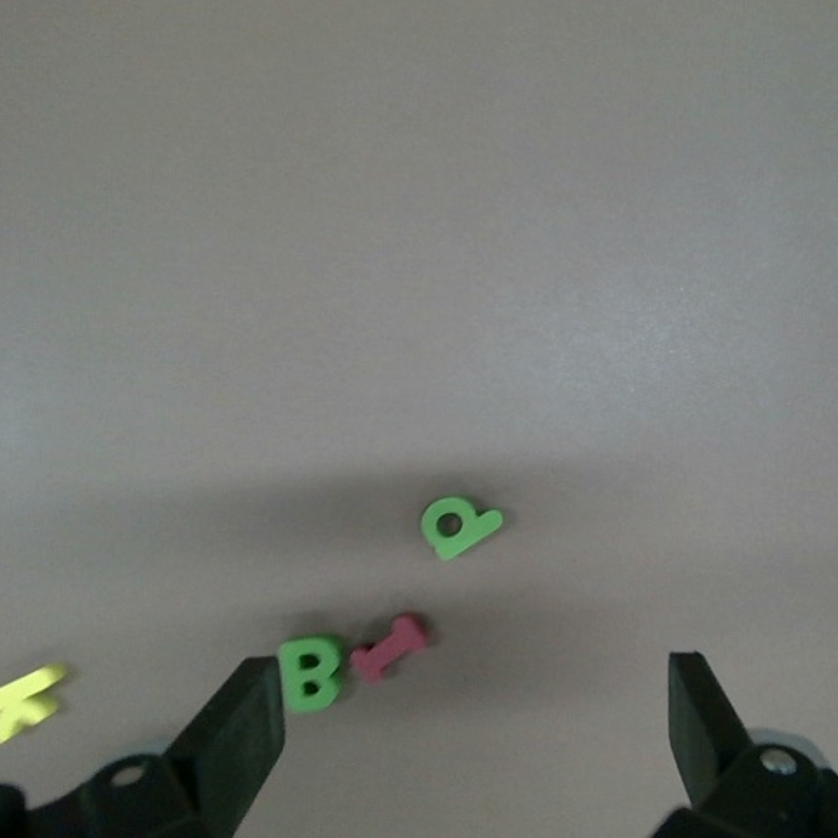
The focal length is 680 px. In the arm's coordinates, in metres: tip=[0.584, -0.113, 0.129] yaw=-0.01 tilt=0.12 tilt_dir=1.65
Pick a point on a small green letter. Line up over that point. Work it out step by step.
Small green letter: at (453, 528)
Spot straight below the gripper: (496, 558)
Offset right in the picture ≈ -0.019 m
Offset up in the picture ≈ 0.014 m
Picture right, in the arm's axes = (cos(yaw), sin(yaw)) = (cos(-0.01), sin(-0.01)) = (1.000, -0.010)
Picture up, in the arm's axes = (-sin(yaw), cos(yaw)) = (0.010, 1.000)
Move = offset right * picture right + offset up * picture up = -0.019 * (1.000, -0.010) + 0.014 * (0.010, 1.000) = (-0.019, 0.014) m
Goal = tip + move = (0.584, -0.113) + (-0.019, 0.014) = (0.565, -0.099) m
Distance to move = sqrt((-0.019)^2 + 0.014^2) = 0.024 m
Lined up to begin with (within 0.02 m)? 0.024 >= 0.02, so no
